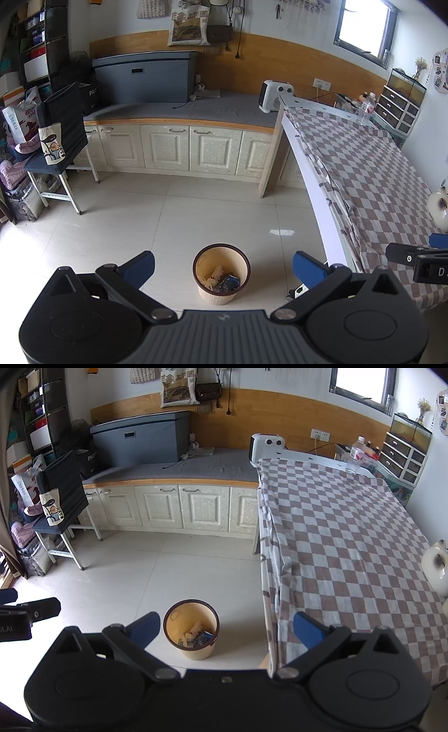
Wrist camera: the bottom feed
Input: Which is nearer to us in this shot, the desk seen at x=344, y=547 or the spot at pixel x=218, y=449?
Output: desk seen at x=344, y=547
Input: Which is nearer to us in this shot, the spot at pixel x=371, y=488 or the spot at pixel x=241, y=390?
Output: spot at pixel x=371, y=488
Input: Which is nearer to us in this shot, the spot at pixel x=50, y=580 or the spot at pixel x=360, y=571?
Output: spot at pixel x=360, y=571
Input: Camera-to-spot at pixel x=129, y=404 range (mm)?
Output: 1233
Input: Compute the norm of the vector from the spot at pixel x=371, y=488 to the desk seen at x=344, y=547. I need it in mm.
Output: 560
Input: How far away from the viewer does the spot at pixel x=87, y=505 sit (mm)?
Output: 1237
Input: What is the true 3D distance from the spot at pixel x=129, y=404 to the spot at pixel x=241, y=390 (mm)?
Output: 945
